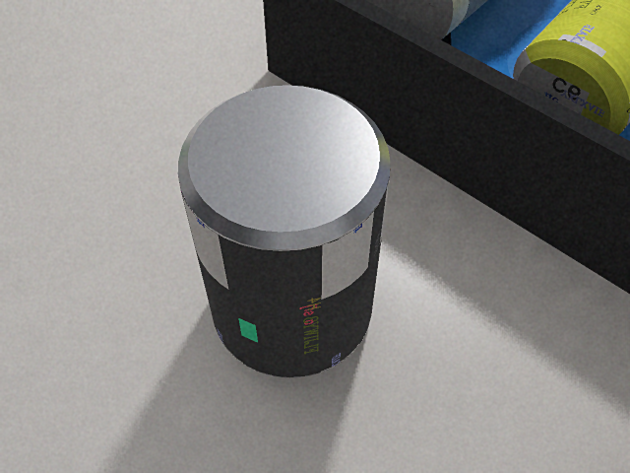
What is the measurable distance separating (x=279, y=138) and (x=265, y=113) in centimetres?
1.3

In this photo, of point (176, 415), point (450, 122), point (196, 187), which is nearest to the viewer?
point (196, 187)

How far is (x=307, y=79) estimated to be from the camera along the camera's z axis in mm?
410

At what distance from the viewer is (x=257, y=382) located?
12.63 inches

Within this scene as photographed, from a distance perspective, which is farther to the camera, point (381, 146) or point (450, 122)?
point (450, 122)

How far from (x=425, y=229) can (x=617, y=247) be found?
0.294 ft

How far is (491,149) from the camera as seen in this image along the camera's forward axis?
345mm

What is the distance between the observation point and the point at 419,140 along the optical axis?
1.239ft

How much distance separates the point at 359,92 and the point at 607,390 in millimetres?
190

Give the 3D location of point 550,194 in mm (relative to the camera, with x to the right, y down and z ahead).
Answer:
(109, -19, 338)

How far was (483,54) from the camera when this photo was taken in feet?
1.37

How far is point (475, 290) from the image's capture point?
13.67 inches

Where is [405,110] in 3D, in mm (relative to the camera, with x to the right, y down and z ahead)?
(46, -64, 370)

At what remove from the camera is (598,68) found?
32.2 centimetres

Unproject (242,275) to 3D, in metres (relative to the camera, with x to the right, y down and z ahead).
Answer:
(-0.025, 0.013, 0.252)

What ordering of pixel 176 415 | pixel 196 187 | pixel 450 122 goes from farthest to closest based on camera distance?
pixel 450 122 → pixel 176 415 → pixel 196 187

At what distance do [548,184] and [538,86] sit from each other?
0.05 m

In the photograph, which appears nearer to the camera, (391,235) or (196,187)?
(196,187)

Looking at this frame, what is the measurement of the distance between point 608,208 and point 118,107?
266 mm

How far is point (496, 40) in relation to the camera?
43.0 centimetres

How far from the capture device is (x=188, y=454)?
0.994 ft

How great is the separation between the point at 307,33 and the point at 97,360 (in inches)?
7.69
